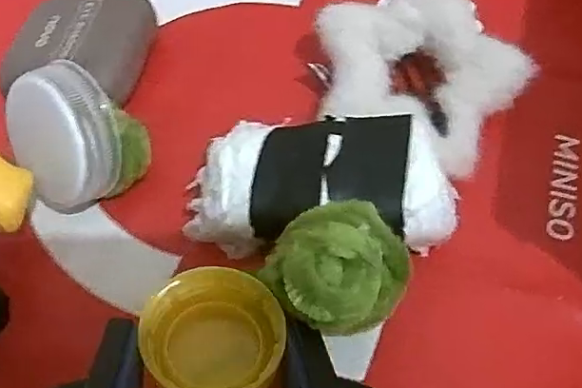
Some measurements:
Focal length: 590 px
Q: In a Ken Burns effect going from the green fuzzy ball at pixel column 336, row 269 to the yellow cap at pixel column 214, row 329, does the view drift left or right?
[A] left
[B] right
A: A
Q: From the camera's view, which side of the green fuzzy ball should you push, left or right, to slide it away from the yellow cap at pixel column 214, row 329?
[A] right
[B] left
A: B
